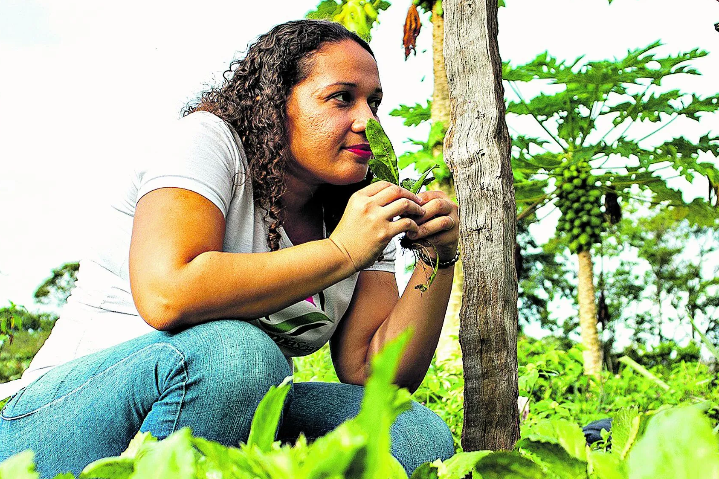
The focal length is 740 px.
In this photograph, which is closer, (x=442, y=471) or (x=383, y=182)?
(x=442, y=471)

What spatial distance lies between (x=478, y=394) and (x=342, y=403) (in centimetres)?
35

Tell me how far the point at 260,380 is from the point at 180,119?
55 centimetres

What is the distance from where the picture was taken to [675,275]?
1588 cm

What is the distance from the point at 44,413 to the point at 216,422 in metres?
0.31

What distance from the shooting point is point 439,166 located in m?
3.77

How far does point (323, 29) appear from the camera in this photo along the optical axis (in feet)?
5.02

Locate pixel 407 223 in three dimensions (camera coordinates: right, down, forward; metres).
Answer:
(0.08, -0.03, 1.21)

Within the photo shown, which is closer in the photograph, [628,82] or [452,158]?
[452,158]

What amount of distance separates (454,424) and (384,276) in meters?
1.70

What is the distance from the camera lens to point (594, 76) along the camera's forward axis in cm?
547

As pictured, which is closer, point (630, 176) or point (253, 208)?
point (253, 208)

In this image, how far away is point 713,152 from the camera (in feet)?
19.2

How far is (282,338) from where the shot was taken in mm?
1535

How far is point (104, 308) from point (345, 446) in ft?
4.11

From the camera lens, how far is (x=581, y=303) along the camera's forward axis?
6.05 metres

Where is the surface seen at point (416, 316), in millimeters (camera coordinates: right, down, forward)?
(114, 154, 1484)

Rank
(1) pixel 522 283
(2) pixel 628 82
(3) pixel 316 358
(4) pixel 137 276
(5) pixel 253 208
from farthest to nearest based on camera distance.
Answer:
(1) pixel 522 283
(2) pixel 628 82
(3) pixel 316 358
(5) pixel 253 208
(4) pixel 137 276

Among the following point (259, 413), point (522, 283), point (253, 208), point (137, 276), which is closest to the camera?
point (259, 413)

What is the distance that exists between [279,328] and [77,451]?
0.44 metres

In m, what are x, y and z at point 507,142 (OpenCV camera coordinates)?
(0.26, -0.17, 1.27)

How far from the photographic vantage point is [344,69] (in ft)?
4.71

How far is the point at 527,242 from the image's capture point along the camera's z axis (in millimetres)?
14846
